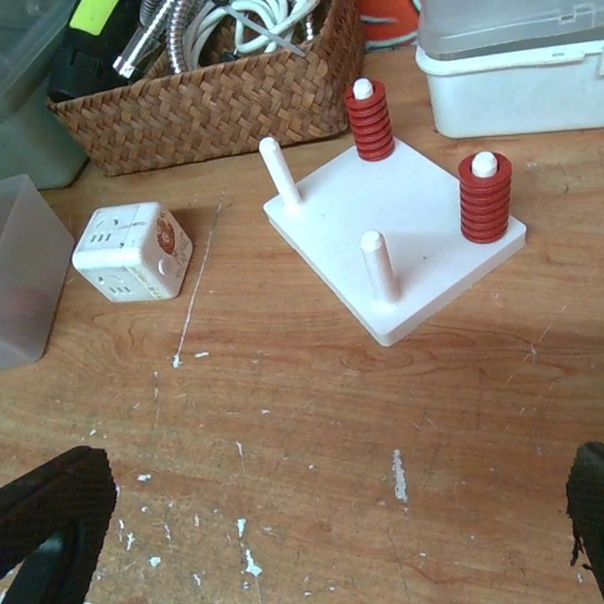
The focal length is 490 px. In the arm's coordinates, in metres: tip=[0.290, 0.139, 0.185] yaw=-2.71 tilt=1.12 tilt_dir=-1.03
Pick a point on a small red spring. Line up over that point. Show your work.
Small red spring: at (369, 113)
Spot straight below the gripper: (425, 580)
Error right in the image ≈ -0.006 m
Error up in the image ≈ 0.285 m
Image right, in the arm's axes = (cos(yaw), sin(yaw)) = (cos(-2.71), sin(-2.71)) = (-0.908, -0.418)
Image up, in the arm's axes = (-sin(yaw), cos(yaw)) = (0.418, -0.908)
Move = error right × image right + error up × image up = -0.006 × (-0.908, -0.418) + 0.285 × (0.418, -0.908) = (0.125, -0.256) m
Goal = tip + move = (0.290, 0.139) + (0.125, -0.256) = (0.415, -0.117) m
Length of the move = √(0.125² + (-0.256)²) = 0.285 m
Lined up before the move (within 0.02 m)? 0.285 ≥ 0.02, so no
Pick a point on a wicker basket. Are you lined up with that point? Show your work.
Wicker basket: at (165, 120)
Spot straight below the gripper: (425, 580)
Error right in the image ≈ -0.182 m
Error up in the image ≈ 0.339 m
Image right, in the arm's axes = (cos(yaw), sin(yaw)) = (cos(-2.71), sin(-2.71)) = (-0.908, -0.418)
Image up, in the arm's axes = (-sin(yaw), cos(yaw)) = (0.418, -0.908)
Move = error right × image right + error up × image up = -0.182 × (-0.908, -0.418) + 0.339 × (0.418, -0.908) = (0.307, -0.232) m
Goal = tip + move = (0.290, 0.139) + (0.307, -0.232) = (0.597, -0.093) m
Length of the move = √(0.307² + (-0.232)²) = 0.385 m
Lined up (within 0.02 m)? 0.385 ≥ 0.02, so no
